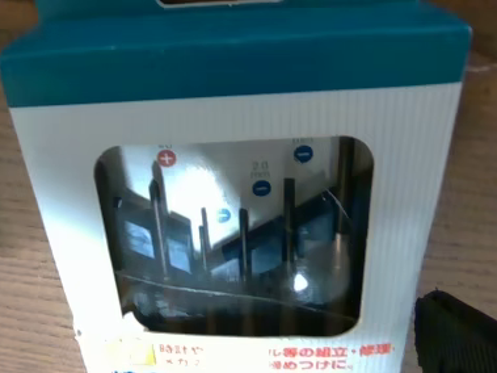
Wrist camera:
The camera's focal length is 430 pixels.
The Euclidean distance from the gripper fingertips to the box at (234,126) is 0.046 meters.
